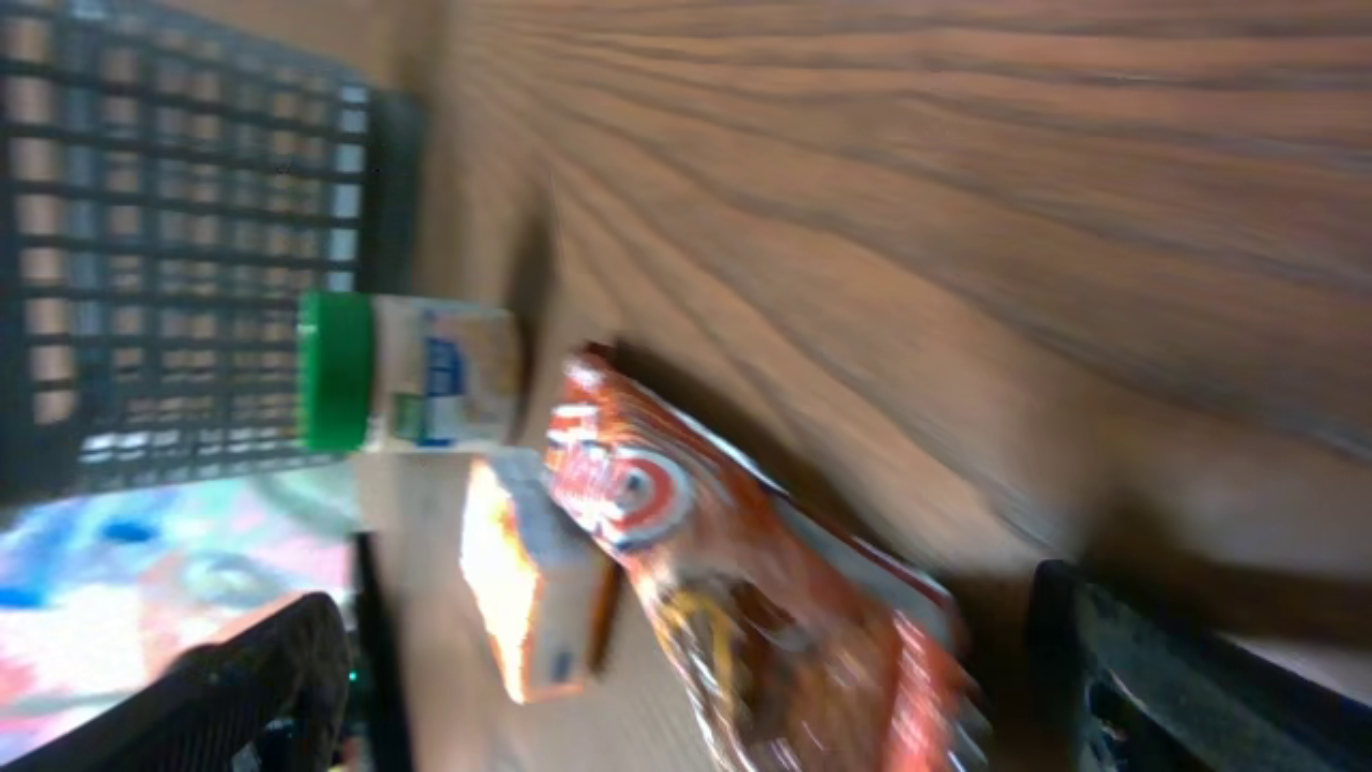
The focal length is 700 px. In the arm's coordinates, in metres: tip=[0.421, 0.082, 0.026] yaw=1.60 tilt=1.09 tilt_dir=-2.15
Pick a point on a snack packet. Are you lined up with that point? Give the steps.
Snack packet: at (807, 629)
Spot straight below the gripper: (854, 610)
Error right in the picture ≈ -0.008 m
Error up in the picture ≈ -0.004 m
Picture right, in the arm's axes = (cos(yaw), sin(yaw)) = (cos(1.60), sin(1.60)) = (-0.029, 1.000)
Picture up, in the arm's axes = (-sin(yaw), cos(yaw)) = (-1.000, -0.029)
Move = error right * picture right + error up * picture up = -0.008 * (-0.029, 1.000) + (-0.004) * (-1.000, -0.029) = (0.004, -0.008) m
New position = tip + move = (0.421, 0.082) + (0.004, -0.008) = (0.425, 0.074) m
Length of the move = sqrt(0.004^2 + (-0.008)^2) = 0.009 m
Lined up (within 0.02 m)? 0.009 < 0.02, so yes
